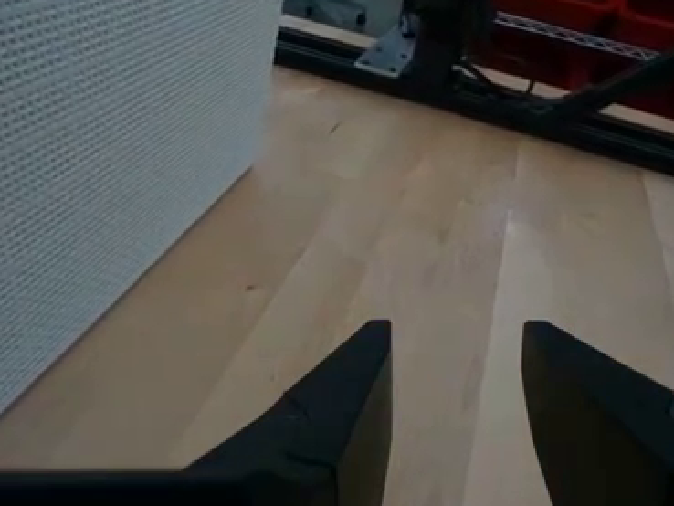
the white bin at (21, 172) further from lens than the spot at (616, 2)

No.

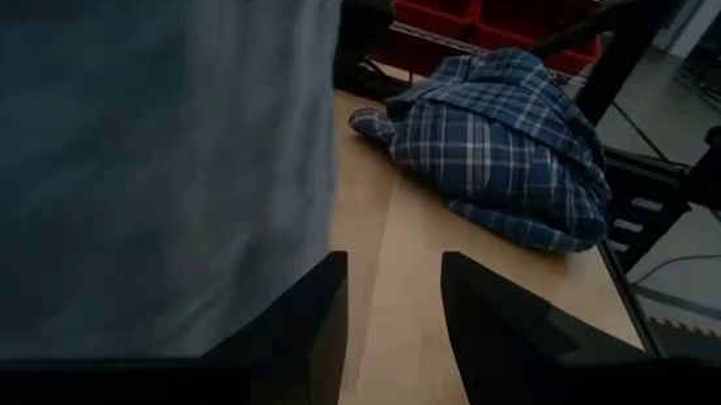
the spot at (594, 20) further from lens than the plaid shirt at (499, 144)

Yes.

